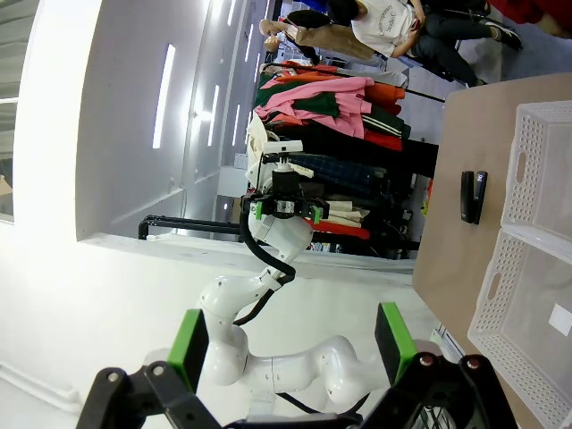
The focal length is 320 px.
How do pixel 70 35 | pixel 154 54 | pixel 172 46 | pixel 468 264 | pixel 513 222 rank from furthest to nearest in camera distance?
pixel 172 46 > pixel 154 54 > pixel 70 35 > pixel 468 264 > pixel 513 222

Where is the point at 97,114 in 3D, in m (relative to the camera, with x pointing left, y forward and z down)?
(1.397, 2.030, -0.774)

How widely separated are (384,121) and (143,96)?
2165 millimetres

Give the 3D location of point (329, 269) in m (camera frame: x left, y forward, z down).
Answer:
(-0.260, 1.968, 0.306)

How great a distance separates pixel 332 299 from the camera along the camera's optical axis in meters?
1.787

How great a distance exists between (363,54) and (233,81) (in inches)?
128.44

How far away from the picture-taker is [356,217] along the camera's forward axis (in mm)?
2023

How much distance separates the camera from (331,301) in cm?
178.5

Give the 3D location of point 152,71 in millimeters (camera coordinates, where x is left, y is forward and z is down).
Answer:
(1280, 2683, -1413)

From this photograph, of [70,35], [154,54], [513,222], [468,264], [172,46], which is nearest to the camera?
[513,222]

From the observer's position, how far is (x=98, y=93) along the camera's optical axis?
1.974 m

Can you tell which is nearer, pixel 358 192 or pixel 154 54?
pixel 358 192

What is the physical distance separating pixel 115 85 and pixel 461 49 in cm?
273.5

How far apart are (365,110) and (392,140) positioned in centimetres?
25.0

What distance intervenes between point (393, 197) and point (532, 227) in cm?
281.2

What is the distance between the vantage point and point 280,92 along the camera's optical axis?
1.716 meters

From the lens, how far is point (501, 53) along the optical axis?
1569 millimetres

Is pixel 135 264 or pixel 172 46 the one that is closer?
pixel 135 264

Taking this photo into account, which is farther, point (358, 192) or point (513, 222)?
point (358, 192)

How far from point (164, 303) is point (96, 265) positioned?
0.467 metres

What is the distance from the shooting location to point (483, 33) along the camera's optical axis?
4.479 ft

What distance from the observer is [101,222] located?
227.2 centimetres

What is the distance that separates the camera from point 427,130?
2.678 m
